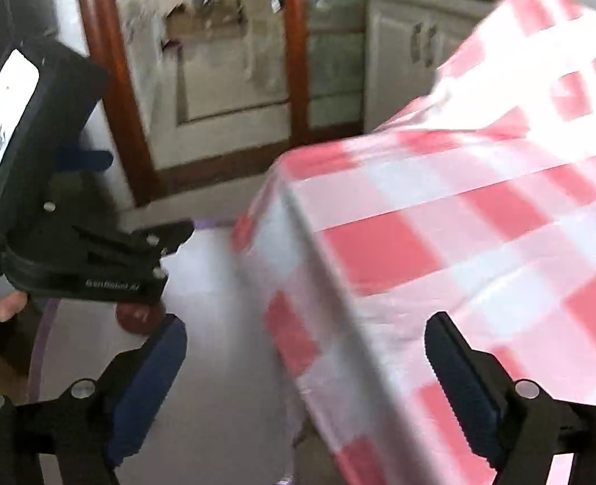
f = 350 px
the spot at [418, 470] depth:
12.8 cm
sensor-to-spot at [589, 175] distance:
27.6 cm
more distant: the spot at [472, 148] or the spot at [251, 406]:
the spot at [251, 406]
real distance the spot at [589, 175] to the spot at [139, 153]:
147.5 cm
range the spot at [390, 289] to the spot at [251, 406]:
24.8 cm
